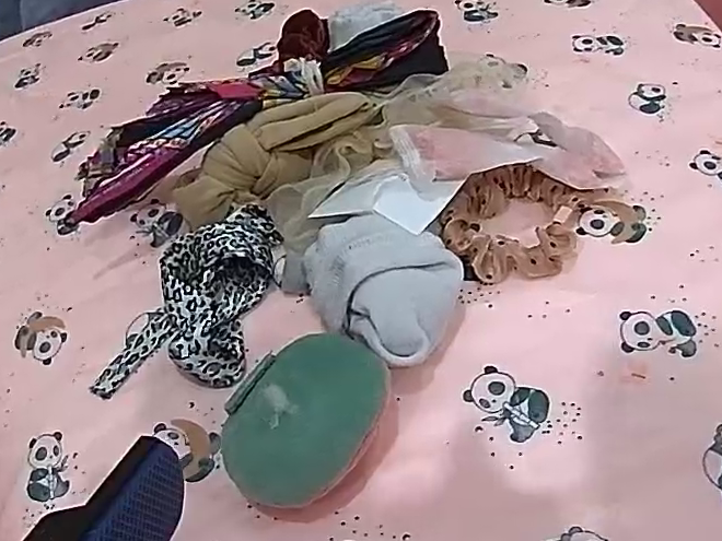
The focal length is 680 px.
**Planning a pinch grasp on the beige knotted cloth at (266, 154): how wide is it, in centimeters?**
3.9 centimeters

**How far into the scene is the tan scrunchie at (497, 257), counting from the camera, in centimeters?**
30.8 centimeters

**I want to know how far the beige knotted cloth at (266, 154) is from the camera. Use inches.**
12.7 inches

